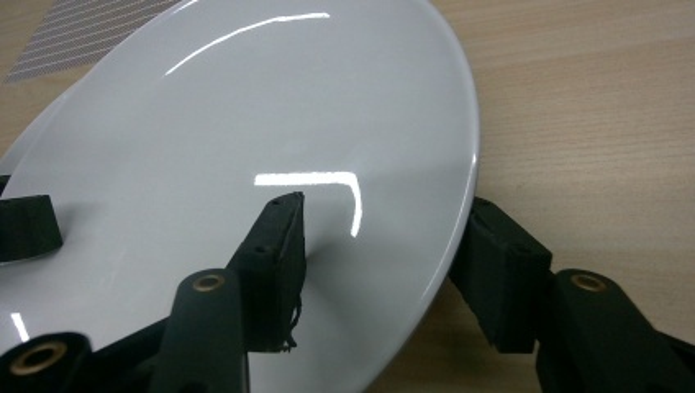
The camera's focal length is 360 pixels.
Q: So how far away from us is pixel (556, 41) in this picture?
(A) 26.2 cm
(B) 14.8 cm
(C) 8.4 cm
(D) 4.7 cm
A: (B)
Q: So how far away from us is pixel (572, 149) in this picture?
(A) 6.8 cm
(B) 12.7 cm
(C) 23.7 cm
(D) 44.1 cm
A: (B)
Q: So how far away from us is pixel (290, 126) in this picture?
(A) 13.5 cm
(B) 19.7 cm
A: (A)
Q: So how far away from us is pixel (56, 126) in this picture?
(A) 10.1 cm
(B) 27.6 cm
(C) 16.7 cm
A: (C)
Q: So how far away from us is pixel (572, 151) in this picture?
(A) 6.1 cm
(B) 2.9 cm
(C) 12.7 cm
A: (C)
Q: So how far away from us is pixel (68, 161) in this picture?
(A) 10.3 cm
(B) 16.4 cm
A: (B)
